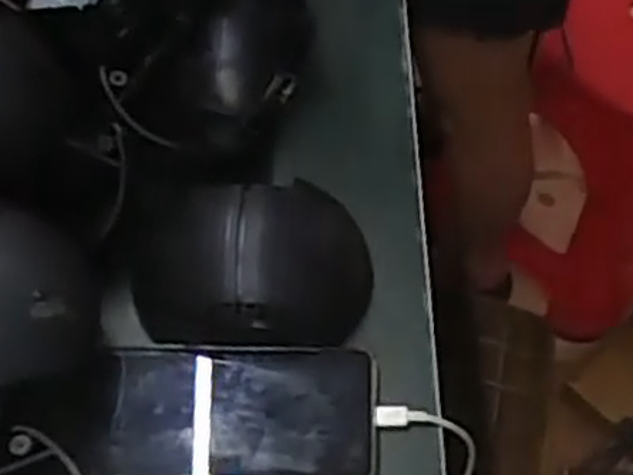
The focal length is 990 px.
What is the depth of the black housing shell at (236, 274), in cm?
55.3
